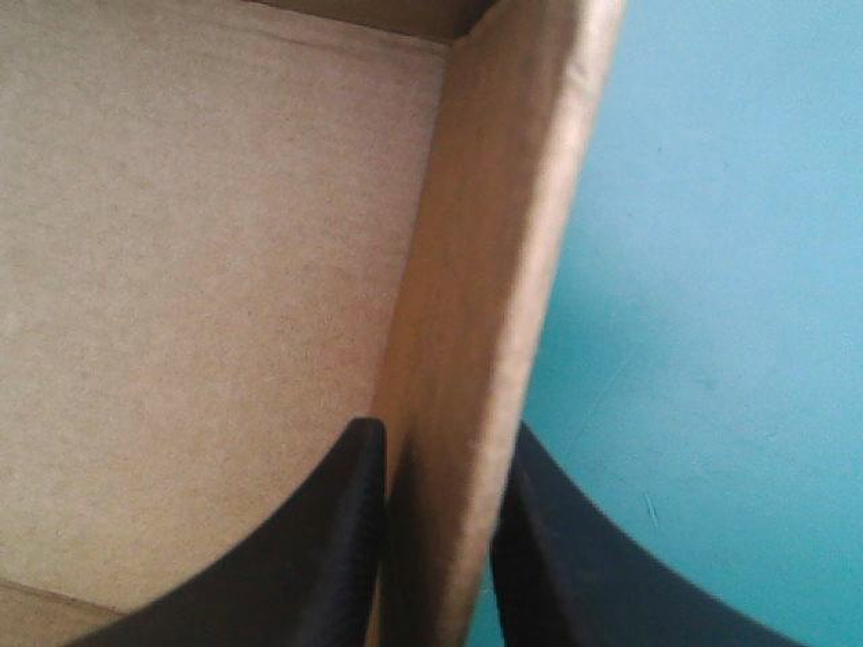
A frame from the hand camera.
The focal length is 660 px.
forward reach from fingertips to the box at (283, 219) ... 2.3 in
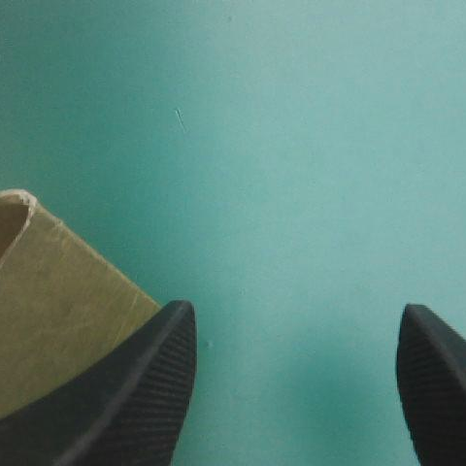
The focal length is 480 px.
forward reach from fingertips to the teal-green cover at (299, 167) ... 8.9 in
